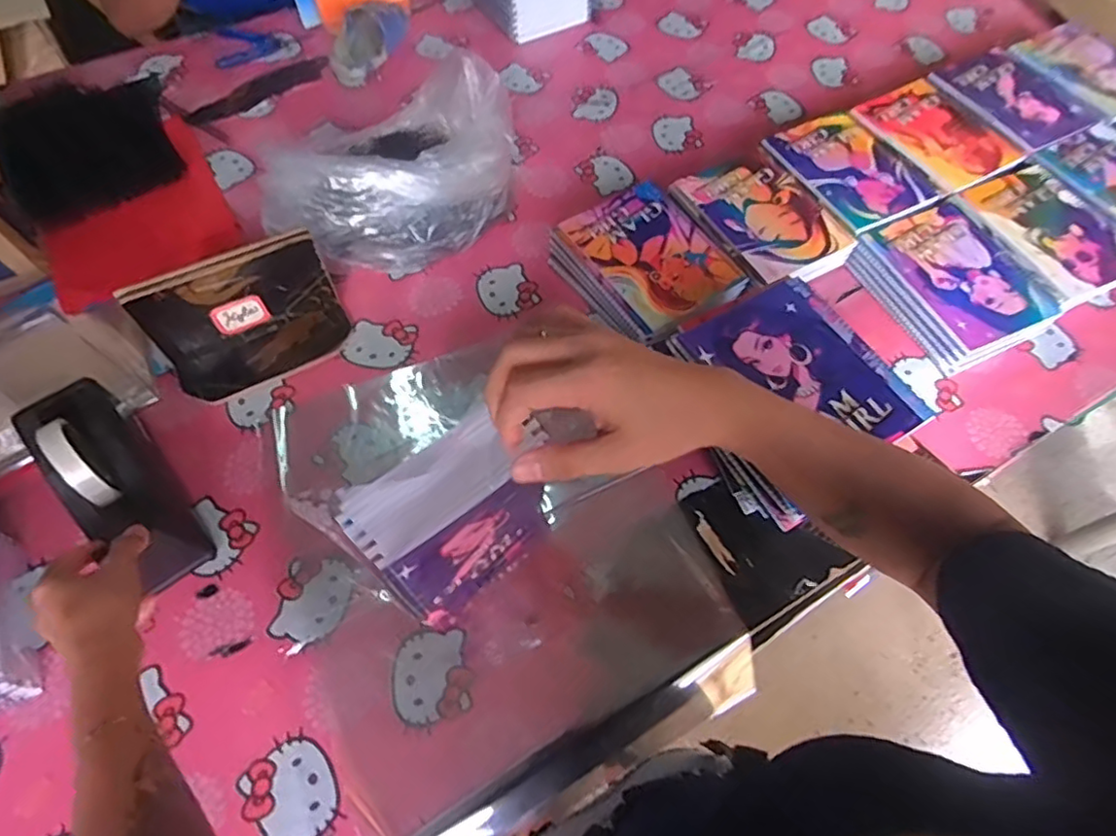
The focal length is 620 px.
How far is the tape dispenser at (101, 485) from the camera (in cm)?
58.6
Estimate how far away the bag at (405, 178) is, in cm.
78.7
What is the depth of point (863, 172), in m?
0.83
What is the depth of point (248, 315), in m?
0.64
